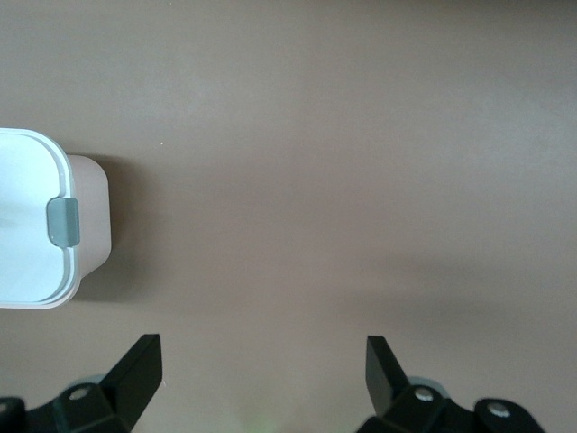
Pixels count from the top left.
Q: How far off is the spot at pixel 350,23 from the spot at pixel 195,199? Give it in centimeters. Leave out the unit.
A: 36.4
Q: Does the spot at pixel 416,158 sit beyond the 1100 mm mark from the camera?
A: no
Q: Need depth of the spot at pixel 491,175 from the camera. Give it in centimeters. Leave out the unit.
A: 55.1
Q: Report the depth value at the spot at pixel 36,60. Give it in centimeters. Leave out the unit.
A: 54.9
